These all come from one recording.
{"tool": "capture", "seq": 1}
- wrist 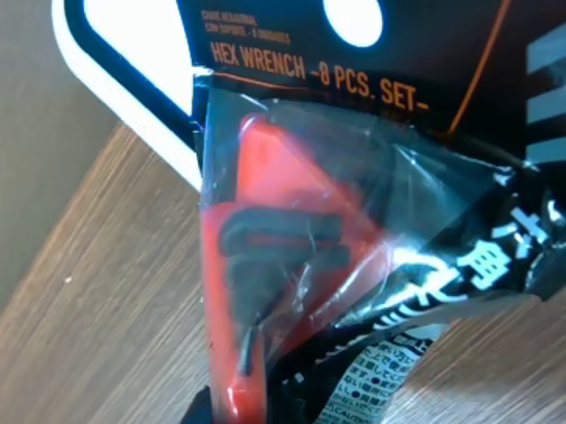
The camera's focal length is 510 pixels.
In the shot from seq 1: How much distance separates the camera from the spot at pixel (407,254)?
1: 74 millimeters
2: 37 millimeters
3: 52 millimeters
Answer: 1
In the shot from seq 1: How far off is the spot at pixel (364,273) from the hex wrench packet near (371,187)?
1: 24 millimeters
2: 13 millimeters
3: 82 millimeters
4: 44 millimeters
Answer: 2
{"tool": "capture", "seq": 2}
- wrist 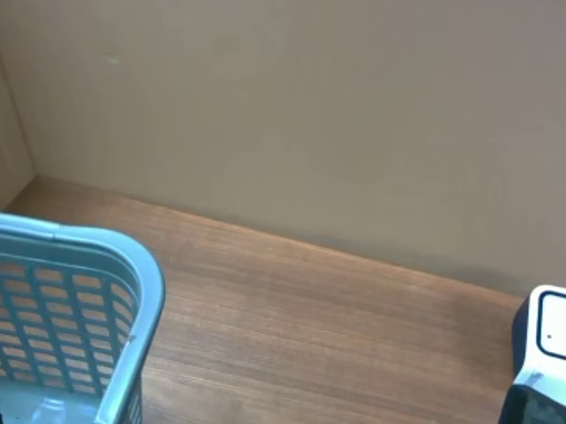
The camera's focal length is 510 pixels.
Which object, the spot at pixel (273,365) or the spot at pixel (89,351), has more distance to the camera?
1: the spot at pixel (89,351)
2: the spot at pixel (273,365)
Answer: 2
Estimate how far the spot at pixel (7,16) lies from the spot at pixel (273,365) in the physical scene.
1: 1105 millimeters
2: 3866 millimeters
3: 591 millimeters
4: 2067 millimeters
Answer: 3
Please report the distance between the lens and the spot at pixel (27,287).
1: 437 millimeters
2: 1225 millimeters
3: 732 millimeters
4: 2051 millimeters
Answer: 1
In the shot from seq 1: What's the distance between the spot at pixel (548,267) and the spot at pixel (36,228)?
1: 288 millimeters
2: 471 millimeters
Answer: 1
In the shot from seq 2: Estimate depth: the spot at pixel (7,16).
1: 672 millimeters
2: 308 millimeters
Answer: 1
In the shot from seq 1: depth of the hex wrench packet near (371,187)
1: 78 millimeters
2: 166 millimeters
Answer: 1
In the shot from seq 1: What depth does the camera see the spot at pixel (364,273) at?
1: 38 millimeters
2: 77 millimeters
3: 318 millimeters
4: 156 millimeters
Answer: 2
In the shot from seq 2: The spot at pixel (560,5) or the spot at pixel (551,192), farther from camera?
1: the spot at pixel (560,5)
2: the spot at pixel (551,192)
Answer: 2
